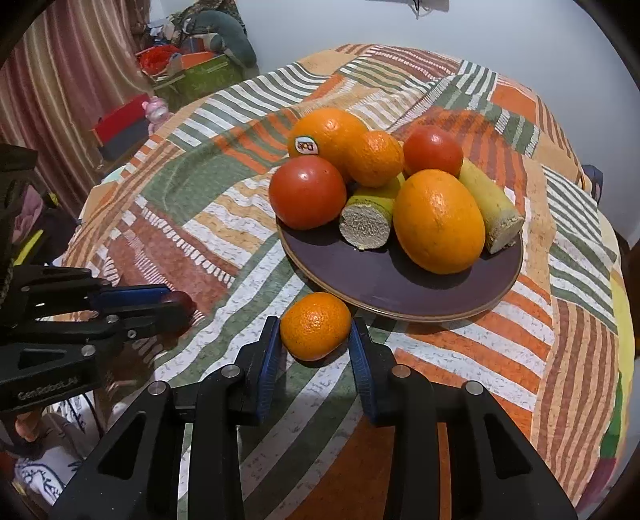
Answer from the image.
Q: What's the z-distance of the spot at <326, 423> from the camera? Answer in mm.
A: 93
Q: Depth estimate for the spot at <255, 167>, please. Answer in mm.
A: 243
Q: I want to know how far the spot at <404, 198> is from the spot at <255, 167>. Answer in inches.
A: 6.9
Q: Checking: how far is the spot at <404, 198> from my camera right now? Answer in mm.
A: 124
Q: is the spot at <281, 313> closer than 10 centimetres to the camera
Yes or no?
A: No
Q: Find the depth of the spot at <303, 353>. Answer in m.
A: 0.102
